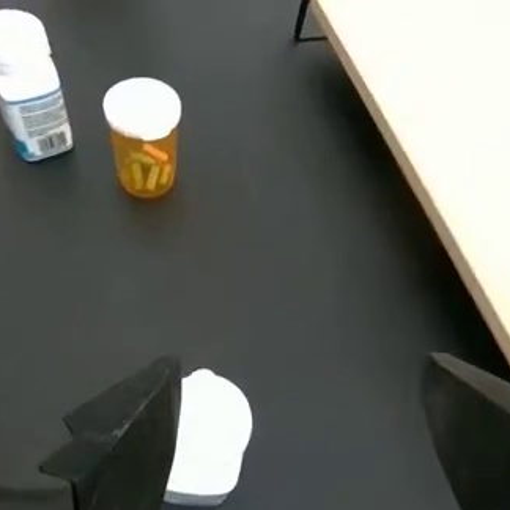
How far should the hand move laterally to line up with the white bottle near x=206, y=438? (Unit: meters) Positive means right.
-0.028
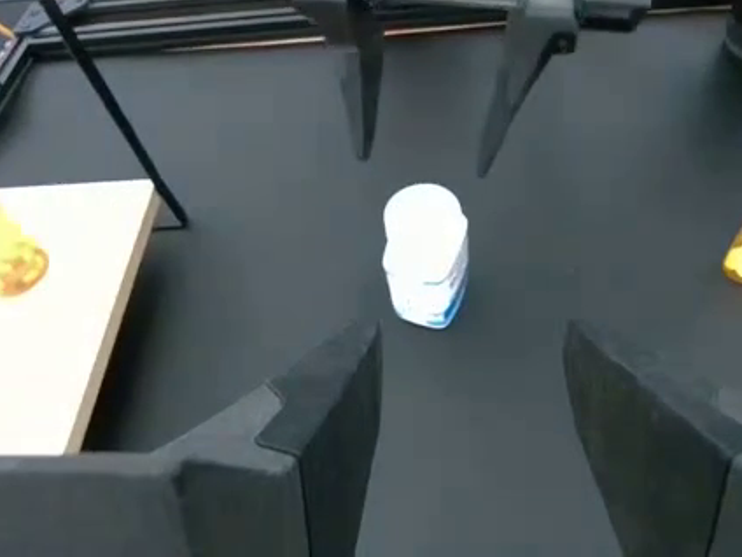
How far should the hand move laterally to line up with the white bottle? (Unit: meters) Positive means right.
-0.007
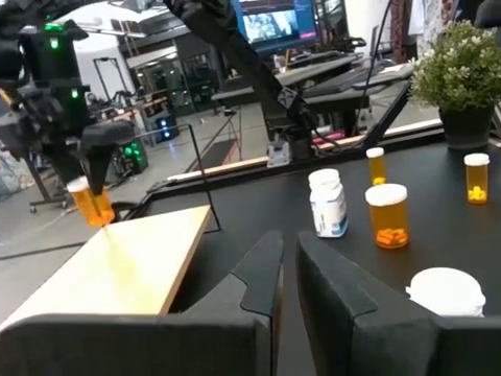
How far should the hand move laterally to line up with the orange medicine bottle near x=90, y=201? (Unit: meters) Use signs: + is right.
-0.242
